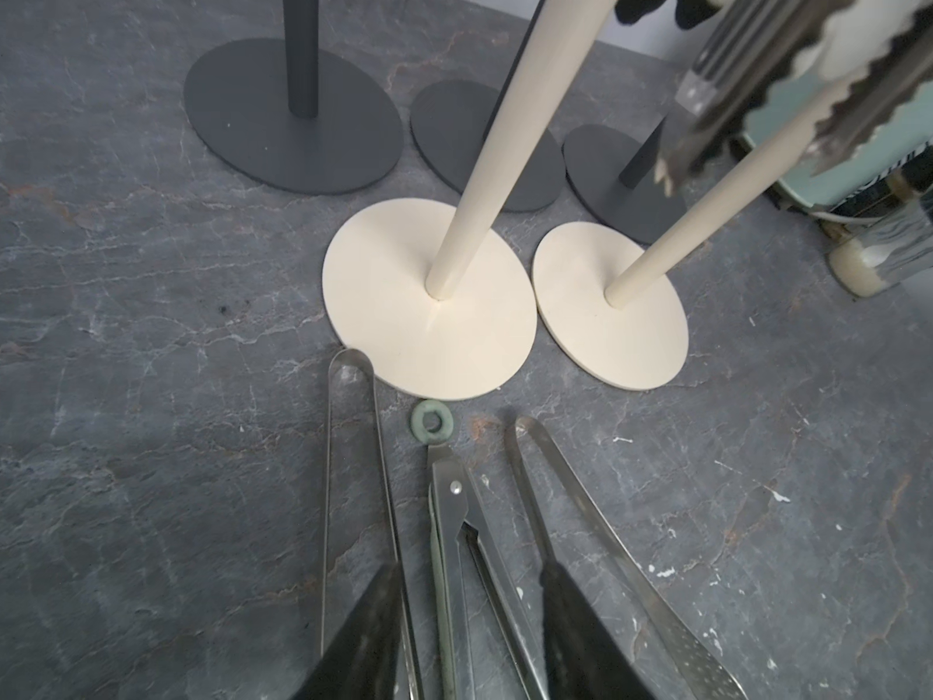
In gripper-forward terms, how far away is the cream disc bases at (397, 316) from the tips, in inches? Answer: 6.1 inches
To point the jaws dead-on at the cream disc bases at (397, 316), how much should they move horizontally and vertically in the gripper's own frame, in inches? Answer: left 1.7 inches / up 0.1 inches
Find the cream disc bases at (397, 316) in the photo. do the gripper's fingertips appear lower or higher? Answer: lower
